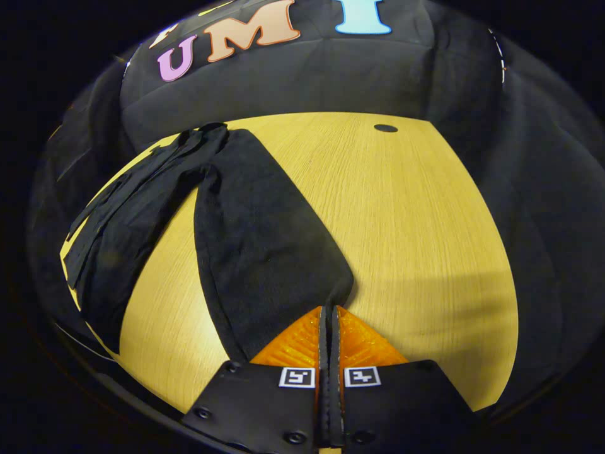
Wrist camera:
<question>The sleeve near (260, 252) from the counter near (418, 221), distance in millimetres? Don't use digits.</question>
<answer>one hundred ninety-five millimetres</answer>
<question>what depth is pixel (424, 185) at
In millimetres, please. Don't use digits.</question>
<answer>two hundred seventy-seven millimetres</answer>
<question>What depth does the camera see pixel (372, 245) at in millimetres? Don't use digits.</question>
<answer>two hundred eighteen millimetres</answer>
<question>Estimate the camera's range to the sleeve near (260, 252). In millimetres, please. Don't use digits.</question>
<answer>two hundred twenty-one millimetres</answer>
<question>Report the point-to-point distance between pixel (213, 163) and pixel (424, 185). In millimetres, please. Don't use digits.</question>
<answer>three hundred eighty-four millimetres</answer>
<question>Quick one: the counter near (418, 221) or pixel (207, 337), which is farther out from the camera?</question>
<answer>the counter near (418, 221)</answer>
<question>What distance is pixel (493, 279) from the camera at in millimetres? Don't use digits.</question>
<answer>one hundred fifty-six millimetres</answer>
